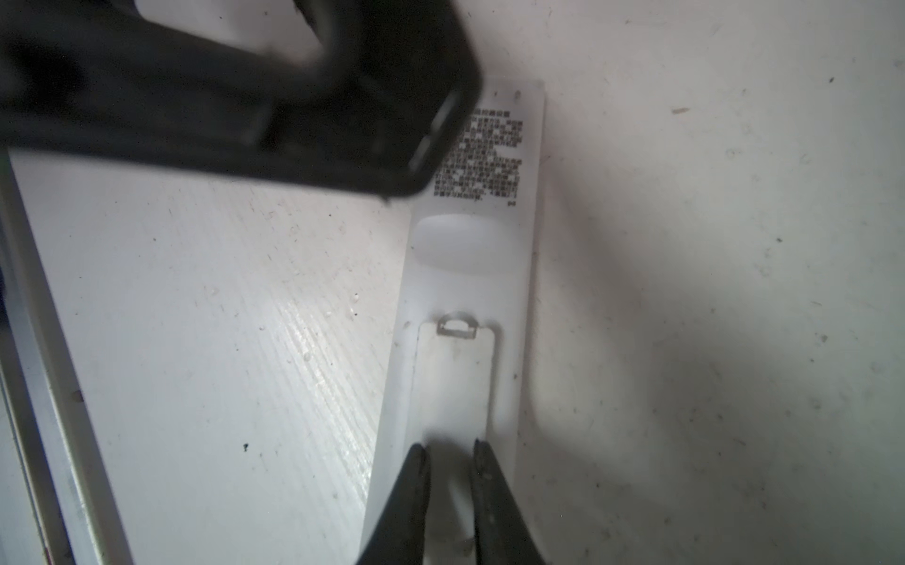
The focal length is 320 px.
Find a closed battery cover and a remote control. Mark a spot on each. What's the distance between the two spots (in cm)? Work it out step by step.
Closed battery cover: at (456, 376), depth ≈ 10.2 cm
Remote control: at (470, 273), depth ≈ 11.5 cm
Gap in the image plane ≈ 3.1 cm
Depth gap = 11.5 - 10.2 = 1.3 cm
Distance = √(gap in the image plane² + depth gap²) = √(3.1² + 1.3²) = 3.4 cm
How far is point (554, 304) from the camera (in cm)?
13.1
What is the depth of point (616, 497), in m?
0.118
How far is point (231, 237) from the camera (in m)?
0.138
